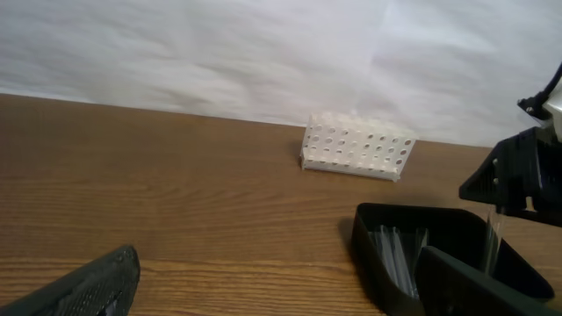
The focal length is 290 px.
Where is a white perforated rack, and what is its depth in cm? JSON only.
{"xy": [352, 145], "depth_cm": 49.0}
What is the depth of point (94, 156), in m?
0.43
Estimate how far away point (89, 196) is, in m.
0.36
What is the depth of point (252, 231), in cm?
35.3
